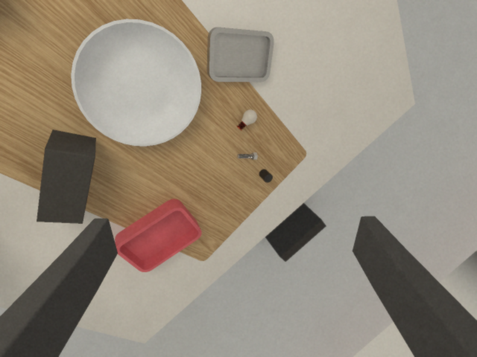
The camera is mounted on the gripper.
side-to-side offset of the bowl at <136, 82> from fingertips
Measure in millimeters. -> Left: 126 mm.
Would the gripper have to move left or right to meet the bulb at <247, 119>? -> Right.
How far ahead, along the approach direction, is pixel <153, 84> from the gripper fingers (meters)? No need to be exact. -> ~0.28 m.
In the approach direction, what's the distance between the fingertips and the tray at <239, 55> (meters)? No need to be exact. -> ~0.33 m.
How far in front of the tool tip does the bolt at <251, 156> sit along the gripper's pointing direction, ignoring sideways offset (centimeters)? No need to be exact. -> ~34 cm.
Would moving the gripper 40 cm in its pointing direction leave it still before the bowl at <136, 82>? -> No.
